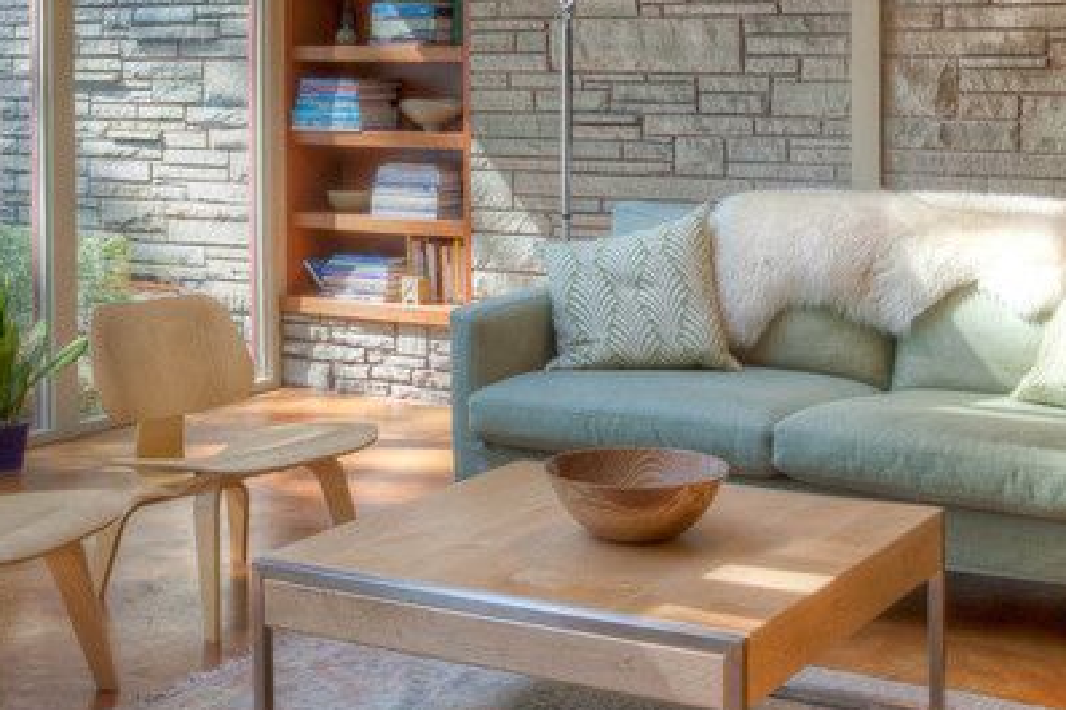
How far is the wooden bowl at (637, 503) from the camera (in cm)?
350.4
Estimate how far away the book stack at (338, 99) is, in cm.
719.9
